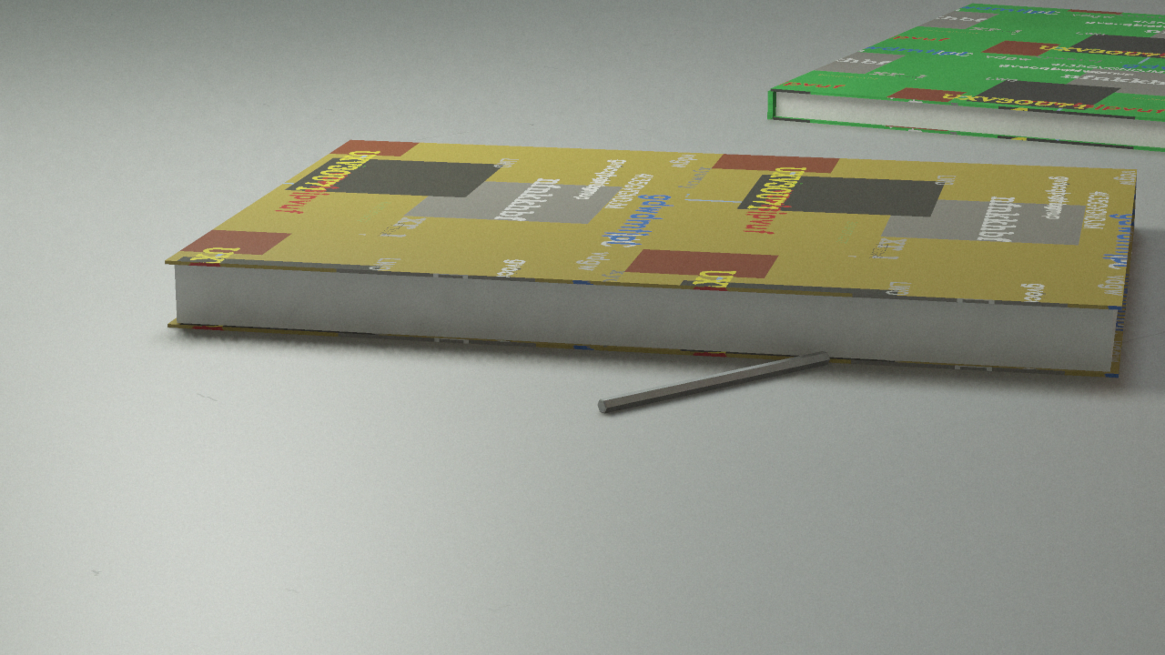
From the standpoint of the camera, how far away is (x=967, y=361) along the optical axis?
675 mm

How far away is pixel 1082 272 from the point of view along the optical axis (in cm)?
69.5

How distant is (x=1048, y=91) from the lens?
0.981 m

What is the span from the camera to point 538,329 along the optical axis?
2.285ft

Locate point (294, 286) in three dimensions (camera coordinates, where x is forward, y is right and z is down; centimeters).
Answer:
(70.7, -7.3, -1.1)

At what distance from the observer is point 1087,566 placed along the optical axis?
0.539m

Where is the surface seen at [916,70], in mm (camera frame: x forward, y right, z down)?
(1025, 124, -95)

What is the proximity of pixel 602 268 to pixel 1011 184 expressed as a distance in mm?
155

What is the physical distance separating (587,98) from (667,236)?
1.004 feet

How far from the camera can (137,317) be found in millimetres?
727

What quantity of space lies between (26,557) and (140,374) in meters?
0.132

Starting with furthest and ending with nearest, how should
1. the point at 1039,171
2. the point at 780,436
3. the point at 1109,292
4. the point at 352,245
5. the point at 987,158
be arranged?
the point at 987,158 → the point at 1039,171 → the point at 352,245 → the point at 1109,292 → the point at 780,436

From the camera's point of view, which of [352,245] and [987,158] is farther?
[987,158]

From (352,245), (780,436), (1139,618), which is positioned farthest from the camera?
(352,245)

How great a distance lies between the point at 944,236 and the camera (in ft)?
2.406

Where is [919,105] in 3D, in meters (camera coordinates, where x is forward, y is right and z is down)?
(0.969, 0.118, -0.077)

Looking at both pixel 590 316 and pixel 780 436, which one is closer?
pixel 780 436

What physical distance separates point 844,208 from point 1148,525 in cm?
22.2

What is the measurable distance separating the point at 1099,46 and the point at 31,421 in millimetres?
563

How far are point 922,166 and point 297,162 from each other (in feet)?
0.721

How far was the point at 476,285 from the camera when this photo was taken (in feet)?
2.287

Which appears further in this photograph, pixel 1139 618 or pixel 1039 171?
pixel 1039 171

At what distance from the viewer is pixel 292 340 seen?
2.308 ft
